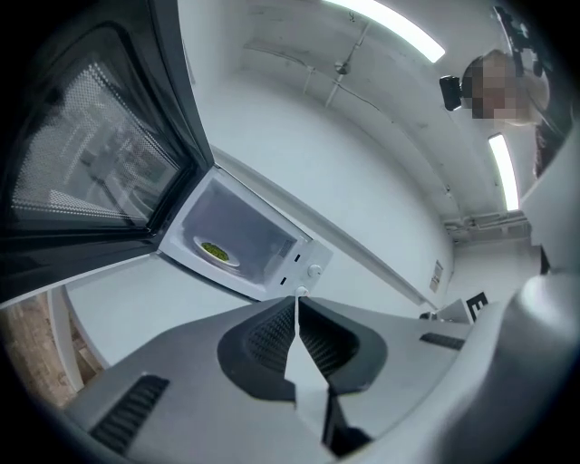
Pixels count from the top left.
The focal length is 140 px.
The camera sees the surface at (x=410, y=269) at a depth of 164 centimetres.
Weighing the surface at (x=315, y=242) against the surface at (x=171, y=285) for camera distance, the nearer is the surface at (x=171, y=285).
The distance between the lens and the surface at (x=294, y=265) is 40 centimetres.
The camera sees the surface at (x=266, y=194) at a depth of 149 centimetres.
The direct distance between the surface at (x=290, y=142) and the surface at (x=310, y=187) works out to 61 centimetres.
